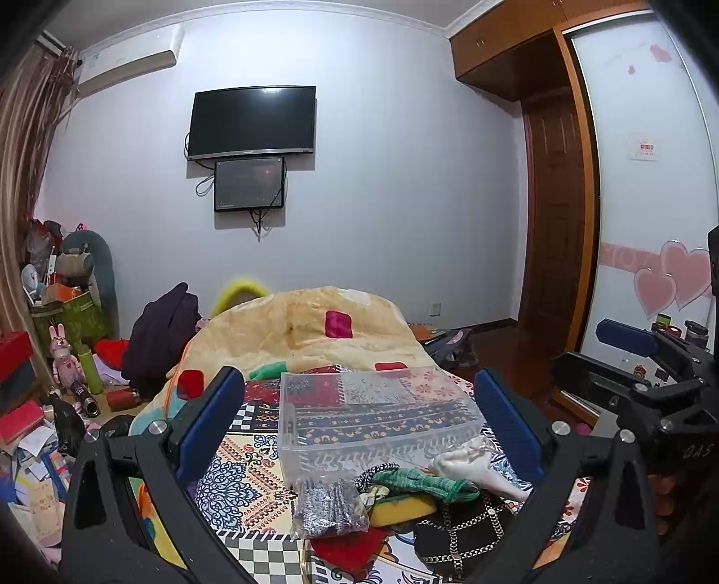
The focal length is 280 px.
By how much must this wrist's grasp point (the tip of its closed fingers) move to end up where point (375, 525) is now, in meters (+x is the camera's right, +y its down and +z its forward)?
(0.014, 0.191, 0.063)

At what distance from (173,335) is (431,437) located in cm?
78.3

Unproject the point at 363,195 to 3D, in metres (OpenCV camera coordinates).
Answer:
(0.018, -0.570, 1.603)

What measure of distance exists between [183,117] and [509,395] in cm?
185.9

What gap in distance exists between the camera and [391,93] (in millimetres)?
1480

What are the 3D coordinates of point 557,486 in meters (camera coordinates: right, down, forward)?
(0.047, 0.047, 0.040)

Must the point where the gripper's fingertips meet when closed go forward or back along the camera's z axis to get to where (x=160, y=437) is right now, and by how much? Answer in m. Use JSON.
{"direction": "back", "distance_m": 0.075}

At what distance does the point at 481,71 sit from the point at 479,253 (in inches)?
55.76

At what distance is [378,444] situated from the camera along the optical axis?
261 millimetres

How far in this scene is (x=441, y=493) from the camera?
194 millimetres

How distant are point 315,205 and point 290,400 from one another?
1325 millimetres

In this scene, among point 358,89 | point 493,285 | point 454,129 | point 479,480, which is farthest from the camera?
point 493,285

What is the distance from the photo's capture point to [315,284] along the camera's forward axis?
65.02 inches

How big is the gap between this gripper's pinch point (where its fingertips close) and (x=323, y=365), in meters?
0.513

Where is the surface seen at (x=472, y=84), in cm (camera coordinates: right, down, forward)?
(88.8, -162.5, 159.7)

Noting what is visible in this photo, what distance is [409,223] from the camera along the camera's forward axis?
1.738 metres

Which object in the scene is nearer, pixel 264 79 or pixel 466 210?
pixel 264 79

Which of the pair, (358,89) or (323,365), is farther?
(358,89)

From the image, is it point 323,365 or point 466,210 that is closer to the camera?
point 323,365

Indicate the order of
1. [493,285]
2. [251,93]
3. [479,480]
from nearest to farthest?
[479,480] → [251,93] → [493,285]

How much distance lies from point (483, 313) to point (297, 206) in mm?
1663

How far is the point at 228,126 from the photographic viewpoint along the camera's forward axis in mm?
1189

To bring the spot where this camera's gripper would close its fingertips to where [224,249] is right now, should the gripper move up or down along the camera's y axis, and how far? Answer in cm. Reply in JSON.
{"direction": "up", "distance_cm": 26.9}

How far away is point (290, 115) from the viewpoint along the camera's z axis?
1283 millimetres

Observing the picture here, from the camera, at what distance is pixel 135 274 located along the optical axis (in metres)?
1.269

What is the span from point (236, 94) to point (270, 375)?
4.891ft

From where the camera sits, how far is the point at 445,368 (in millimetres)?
1543
